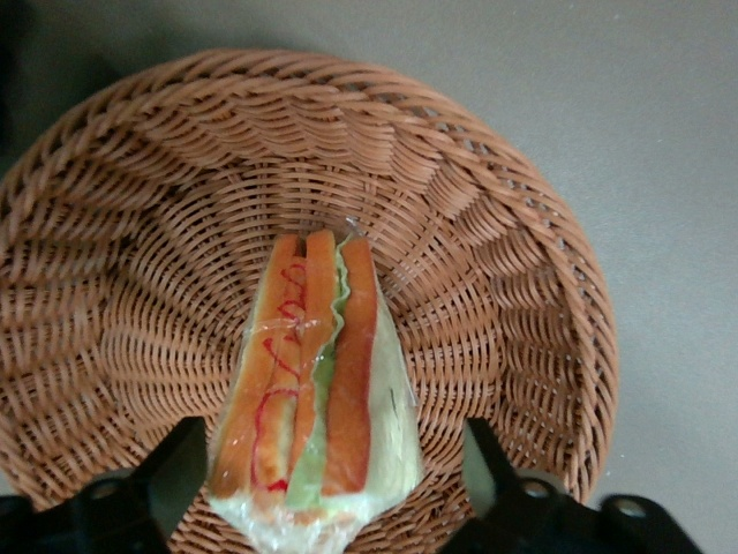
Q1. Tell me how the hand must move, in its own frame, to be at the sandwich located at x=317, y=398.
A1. Left 0.005 m, up 0.021 m and back 0.024 m

